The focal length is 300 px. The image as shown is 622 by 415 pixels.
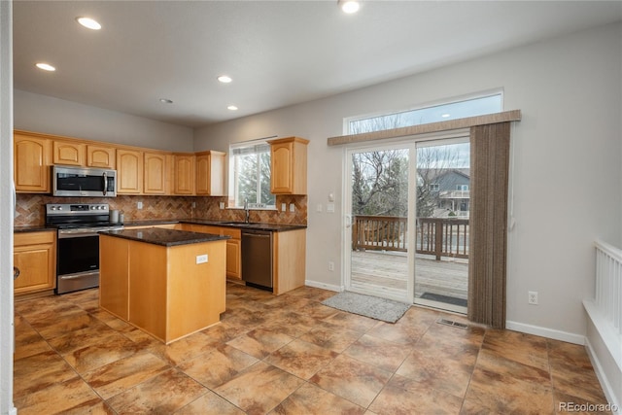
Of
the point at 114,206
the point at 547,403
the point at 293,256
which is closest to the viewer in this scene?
the point at 547,403

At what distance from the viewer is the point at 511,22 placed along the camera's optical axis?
252 cm

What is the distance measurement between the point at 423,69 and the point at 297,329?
318 centimetres

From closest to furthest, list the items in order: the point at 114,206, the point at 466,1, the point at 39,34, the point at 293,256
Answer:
the point at 466,1
the point at 39,34
the point at 293,256
the point at 114,206

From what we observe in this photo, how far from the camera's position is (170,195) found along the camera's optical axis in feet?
19.1

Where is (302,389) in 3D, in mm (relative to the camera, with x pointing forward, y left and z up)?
(2012, 56, -1230)

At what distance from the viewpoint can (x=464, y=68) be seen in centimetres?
325

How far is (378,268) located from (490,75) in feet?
8.49

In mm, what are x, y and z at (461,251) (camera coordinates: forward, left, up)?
(3377, -1705, -497)

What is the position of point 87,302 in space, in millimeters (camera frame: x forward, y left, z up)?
(3676, 2758, -1177)

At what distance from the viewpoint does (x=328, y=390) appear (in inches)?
79.0

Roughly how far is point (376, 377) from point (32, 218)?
5075 mm

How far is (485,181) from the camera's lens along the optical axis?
9.94ft

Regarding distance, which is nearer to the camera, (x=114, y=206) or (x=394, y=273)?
(x=394, y=273)

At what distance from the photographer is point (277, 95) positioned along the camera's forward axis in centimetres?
429

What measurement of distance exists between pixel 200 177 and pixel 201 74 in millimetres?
2421

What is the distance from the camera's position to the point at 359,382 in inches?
82.5

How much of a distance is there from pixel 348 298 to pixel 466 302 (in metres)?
1.38

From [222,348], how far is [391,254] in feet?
7.59

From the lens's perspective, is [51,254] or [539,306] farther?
[51,254]

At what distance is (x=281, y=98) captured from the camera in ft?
14.5

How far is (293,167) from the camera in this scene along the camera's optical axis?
4340 millimetres

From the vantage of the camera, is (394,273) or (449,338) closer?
(449,338)
